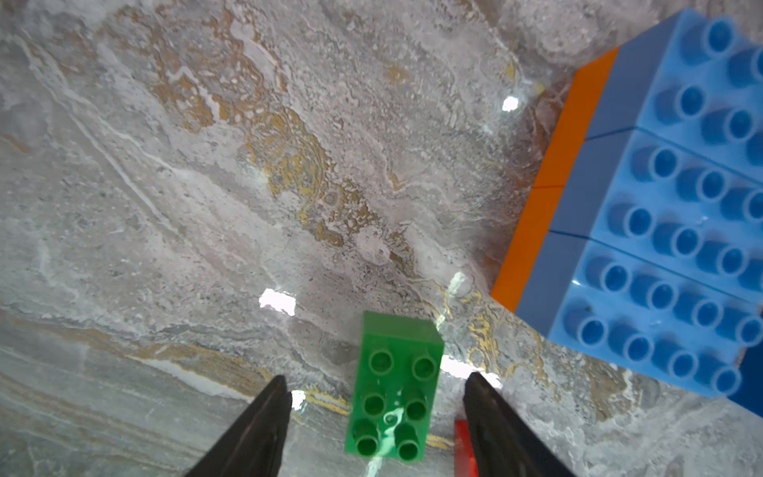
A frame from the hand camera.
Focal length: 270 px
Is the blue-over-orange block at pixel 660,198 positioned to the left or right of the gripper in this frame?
right

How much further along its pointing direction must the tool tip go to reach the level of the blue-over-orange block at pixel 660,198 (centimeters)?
1.2 centimeters

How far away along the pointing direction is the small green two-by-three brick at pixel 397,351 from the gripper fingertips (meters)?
0.009 meters

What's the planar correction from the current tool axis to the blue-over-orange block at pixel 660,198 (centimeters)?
right by 8.3 centimeters, then up by 6.1 centimeters

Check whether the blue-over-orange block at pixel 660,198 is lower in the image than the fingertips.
no

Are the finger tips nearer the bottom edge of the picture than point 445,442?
no

